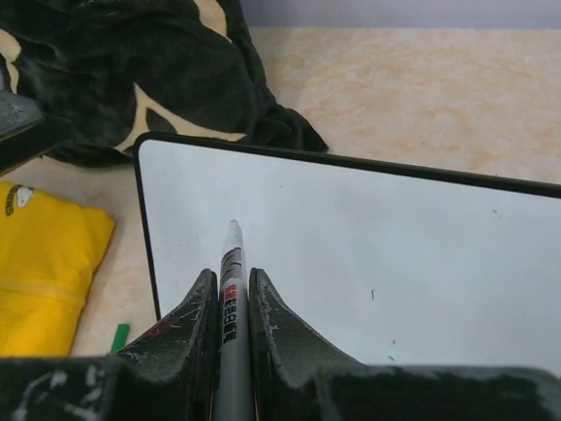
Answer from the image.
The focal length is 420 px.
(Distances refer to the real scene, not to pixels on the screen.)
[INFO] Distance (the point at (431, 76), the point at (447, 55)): 41 mm
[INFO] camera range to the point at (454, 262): 234 mm
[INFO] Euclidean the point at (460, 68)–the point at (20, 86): 544 mm
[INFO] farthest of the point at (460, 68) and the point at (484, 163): the point at (460, 68)
